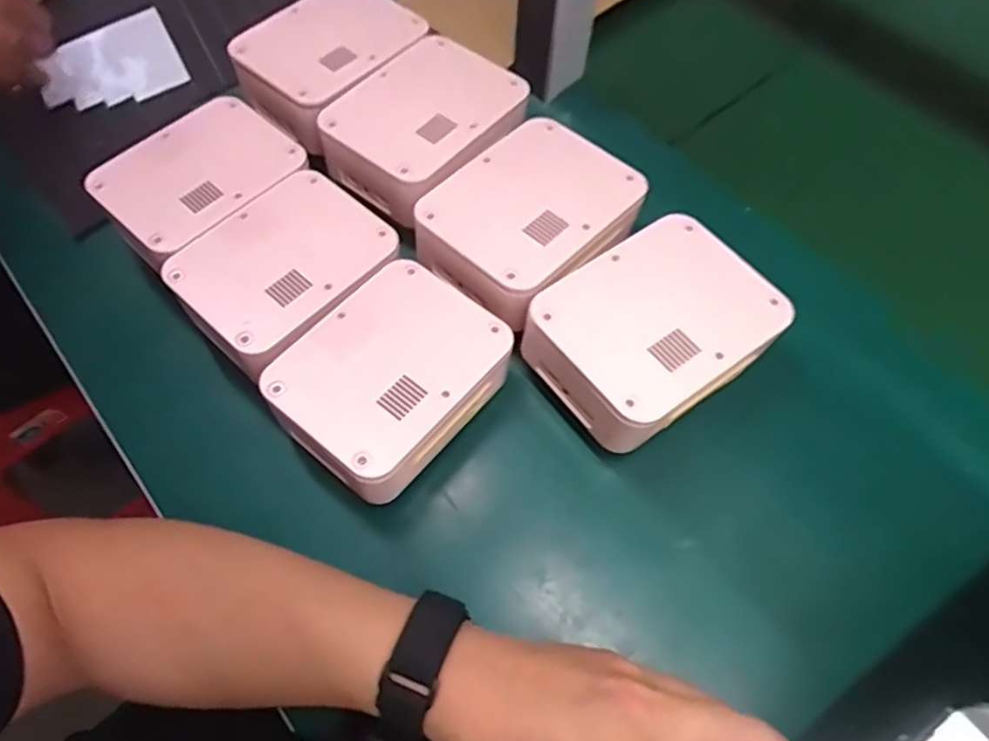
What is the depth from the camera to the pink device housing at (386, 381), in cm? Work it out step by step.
Edge pixels: (461, 292), (310, 454)
Actual span across the view ≈ 13.2 cm
Span in the image = √((461 − 310)² + (454 − 292)²) = 221 px
Focal length ≈ 610 px
Distance from the camera = focal length × actual span ÷ span in the image = 610 × 13.2 ÷ 221 = 36.4 cm
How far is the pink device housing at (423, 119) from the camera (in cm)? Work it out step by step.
Edge pixels: (348, 188), (485, 57)
Actual span across the view ≈ 13.4 cm
Span in the image = √((485 − 348)² + (188 − 57)²) = 190 px
Distance from the camera = focal length × actual span ÷ span in the image = 610 × 13.4 ÷ 190 = 43.0 cm
